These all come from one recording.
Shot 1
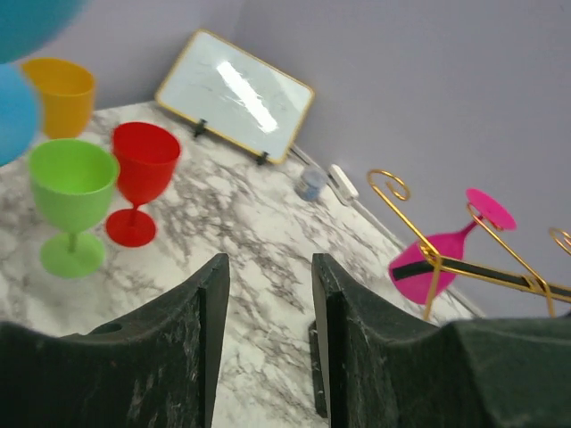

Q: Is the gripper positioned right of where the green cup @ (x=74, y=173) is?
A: yes
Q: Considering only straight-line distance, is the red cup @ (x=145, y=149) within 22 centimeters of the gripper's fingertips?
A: no
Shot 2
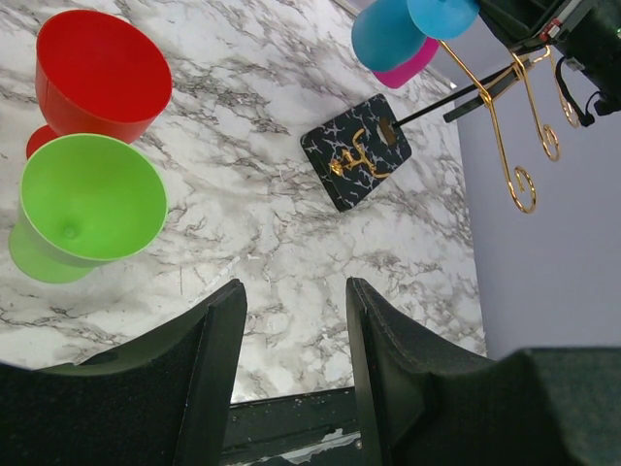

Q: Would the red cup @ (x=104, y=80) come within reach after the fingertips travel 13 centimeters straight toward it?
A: no
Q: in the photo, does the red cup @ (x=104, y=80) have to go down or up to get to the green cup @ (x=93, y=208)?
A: down
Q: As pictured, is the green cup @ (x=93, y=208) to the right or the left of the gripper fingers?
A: left
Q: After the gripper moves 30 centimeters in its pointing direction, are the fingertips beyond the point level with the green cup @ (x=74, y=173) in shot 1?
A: yes
